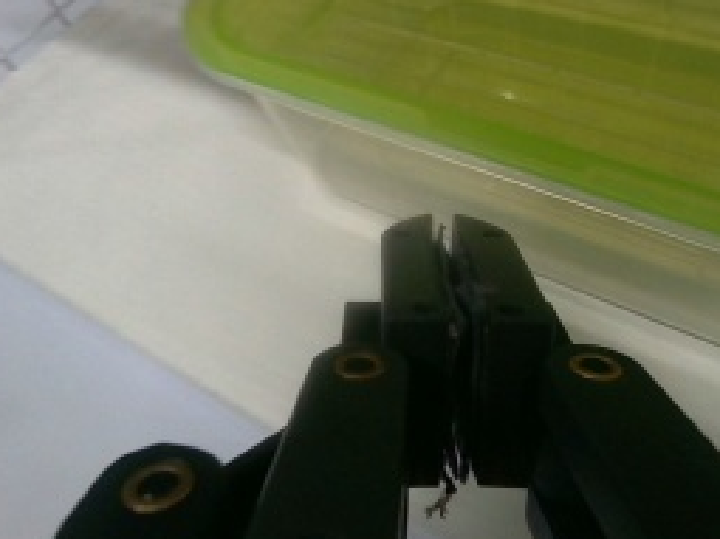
In camera coordinates, the container at pixel 656,117 has a depth of 16 cm.
The container at pixel 656,117 and pixel 554,167 sit about 9 cm from each other.
The distance from pixel 633,46 to pixel 66,393 is 18 cm.
Of the two, pixel 715,221 and pixel 105,292, the farther is pixel 105,292.
In camera coordinates, pixel 554,167 has a depth of 9 cm.
